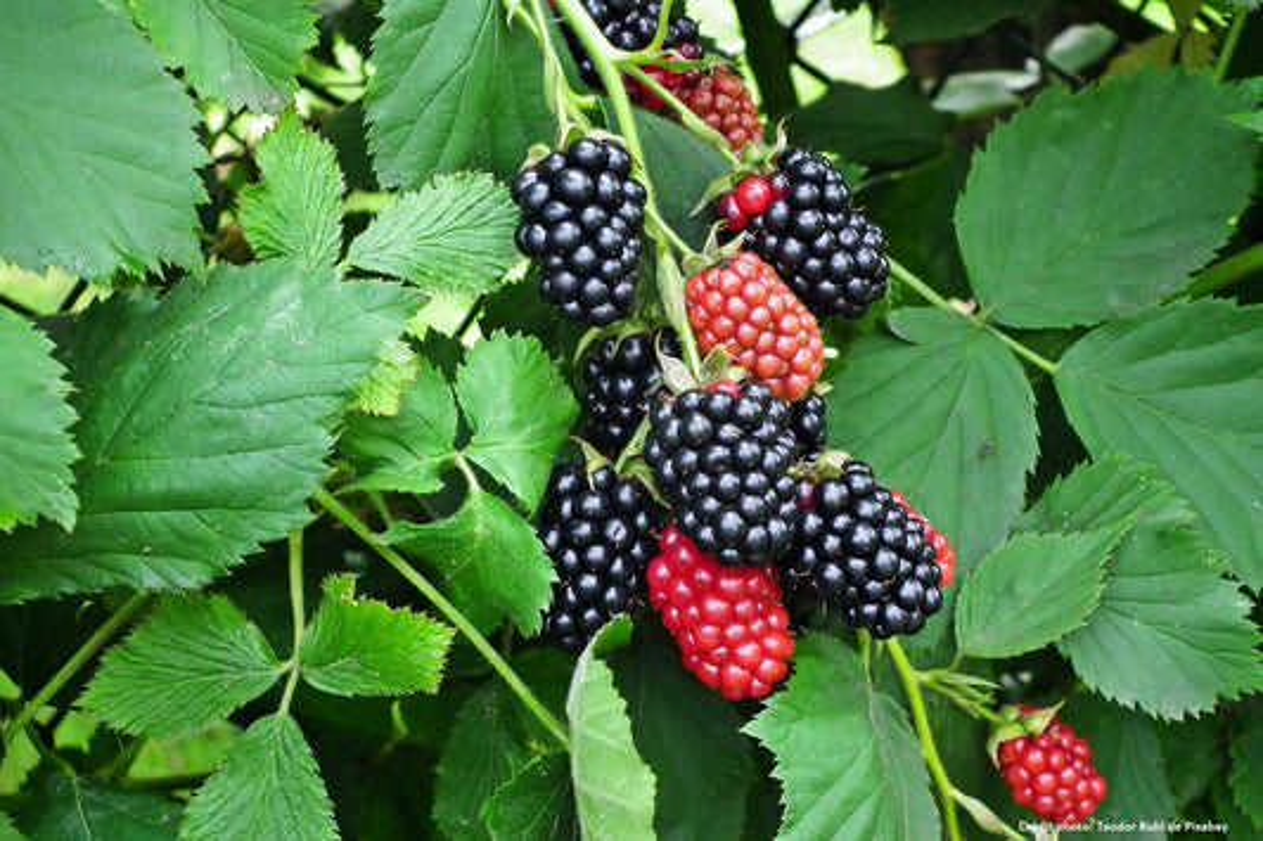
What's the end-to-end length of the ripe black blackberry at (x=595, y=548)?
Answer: around 2.4 centimetres
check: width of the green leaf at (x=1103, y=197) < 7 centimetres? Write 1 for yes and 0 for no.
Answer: 1
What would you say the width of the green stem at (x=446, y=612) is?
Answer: around 0.2 centimetres
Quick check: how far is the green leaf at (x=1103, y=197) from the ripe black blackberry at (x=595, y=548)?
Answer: around 12.4 centimetres
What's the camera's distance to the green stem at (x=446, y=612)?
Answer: around 26.6 centimetres
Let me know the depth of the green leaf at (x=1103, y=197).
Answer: around 33.1 centimetres
